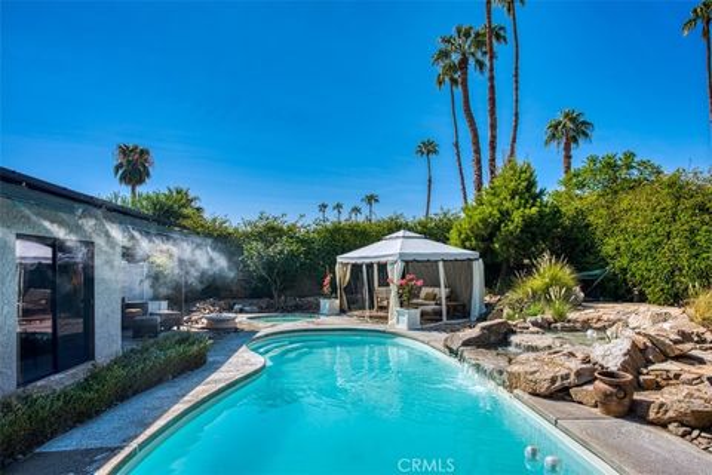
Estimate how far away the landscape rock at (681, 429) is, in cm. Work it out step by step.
Opposite edges: (667, 425), (690, 434)
Real size ≈ 26.5 cm
Size in pixels = √((690 − 667)² + (434 − 425)²) = 25 px
Focal length ≈ 450 px
Depth = focal length × real size ÷ size in pixels = 450 × 26.5 ÷ 25 = 477.0 cm
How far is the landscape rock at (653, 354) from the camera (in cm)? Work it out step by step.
Opposite edges: (648, 346), (663, 361)
Real size ≈ 32.8 cm
Size in pixels = √((663 − 648)² + (361 − 346)²) = 21 px
Depth = focal length × real size ÷ size in pixels = 450 × 32.8 ÷ 21 = 702.9 cm
